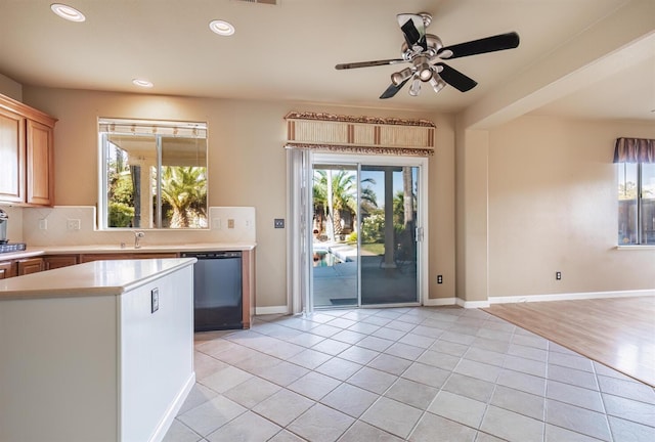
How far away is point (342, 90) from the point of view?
11.4 ft

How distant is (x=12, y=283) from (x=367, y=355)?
242 cm

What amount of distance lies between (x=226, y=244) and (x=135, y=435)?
2.35 metres

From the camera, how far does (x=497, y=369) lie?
236 centimetres

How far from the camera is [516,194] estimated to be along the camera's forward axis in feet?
14.0

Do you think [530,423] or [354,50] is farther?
[354,50]

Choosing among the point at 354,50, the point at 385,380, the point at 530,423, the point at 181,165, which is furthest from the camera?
the point at 181,165

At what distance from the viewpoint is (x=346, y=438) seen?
161 cm

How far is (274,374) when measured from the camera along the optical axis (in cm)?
229

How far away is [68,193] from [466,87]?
445 cm

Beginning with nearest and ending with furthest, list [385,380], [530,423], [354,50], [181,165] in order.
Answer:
1. [530,423]
2. [385,380]
3. [354,50]
4. [181,165]

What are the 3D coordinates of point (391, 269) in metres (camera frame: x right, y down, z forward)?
(0.93, 0.71, 4.18)

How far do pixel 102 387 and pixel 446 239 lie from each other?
408cm

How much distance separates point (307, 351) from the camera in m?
2.70

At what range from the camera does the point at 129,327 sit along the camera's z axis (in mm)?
1323

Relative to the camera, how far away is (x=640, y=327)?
10.5ft

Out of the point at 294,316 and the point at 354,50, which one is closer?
the point at 354,50

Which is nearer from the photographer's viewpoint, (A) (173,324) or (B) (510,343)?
(A) (173,324)

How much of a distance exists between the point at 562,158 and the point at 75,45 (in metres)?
6.16

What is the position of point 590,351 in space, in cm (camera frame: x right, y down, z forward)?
(246, 122, 268)

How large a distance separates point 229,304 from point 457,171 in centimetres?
356

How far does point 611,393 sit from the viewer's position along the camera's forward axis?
2.04 m

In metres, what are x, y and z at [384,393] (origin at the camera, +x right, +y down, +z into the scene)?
(0.41, 1.23, 2.04)
